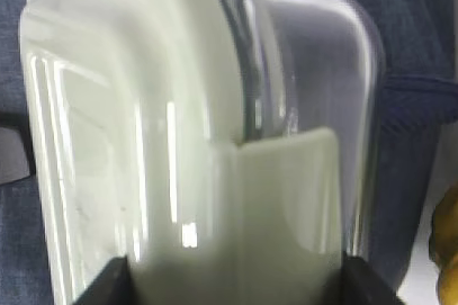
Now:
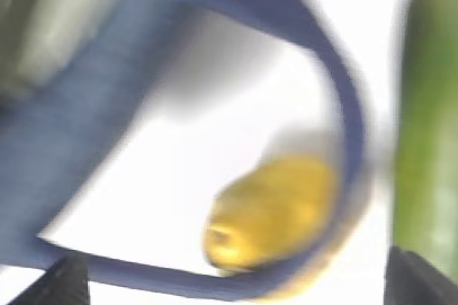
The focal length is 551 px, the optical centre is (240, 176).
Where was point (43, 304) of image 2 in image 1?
on the gripper
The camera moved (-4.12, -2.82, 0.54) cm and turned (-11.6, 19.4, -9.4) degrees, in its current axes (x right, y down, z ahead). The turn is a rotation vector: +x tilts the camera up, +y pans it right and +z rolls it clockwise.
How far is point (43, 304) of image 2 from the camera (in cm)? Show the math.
Same point in image 1: it moves with the camera, so can't triangulate
Depth by eye ≈ 9.5 cm
